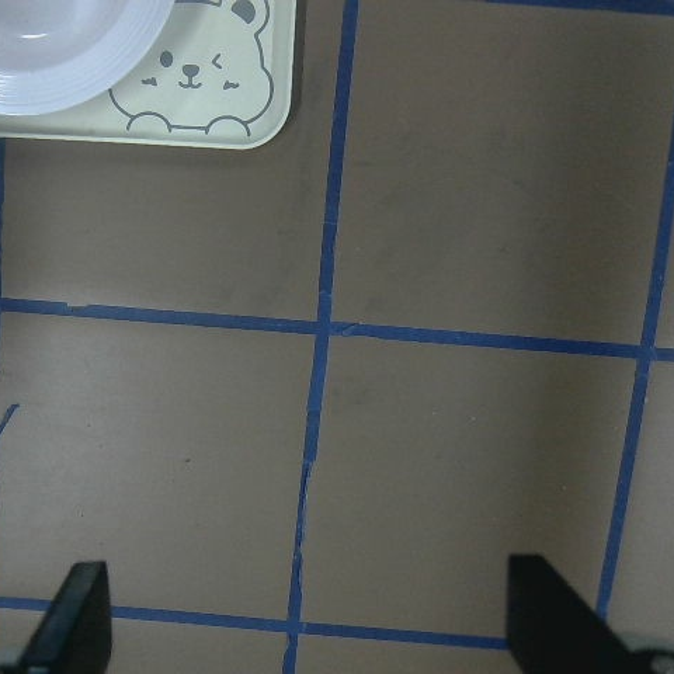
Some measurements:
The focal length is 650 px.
(1) How far does the white round plate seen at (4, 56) sit to either side of the jaws?
A) right by 0.190 m B) left by 0.190 m
Solution: B
(2) Forward distance along the gripper's pointing direction, fingertips to the white round plate?
A) 0.175 m B) 0.318 m
Solution: B
